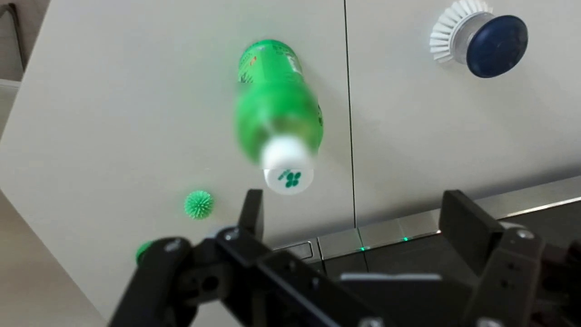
Q: i need the depth for the spot at (465, 108)
In cm, please.
A: Maybe 42.5 cm.
Q: depth from camera for the pale tabletop at pixel (136, 113)
In cm, please.
A: Its depth is about 38.5 cm.
Q: I want to know how far the spot at (111, 28) is from the camera. In cm, please.
A: About 33.4 cm from the camera.
Q: Distance between the spot at (352, 270) and the pale tabletop at pixel (136, 113) please
In cm, please.
A: My estimate is 33.0 cm.
Q: Between the spot at (111, 28) and the spot at (191, 115), what's the distance? In cm, please.
A: Somewhere around 11.6 cm.
Q: Please report the distance between the lens and the spot at (445, 271). In cm, please.
A: Looks like 41.3 cm.
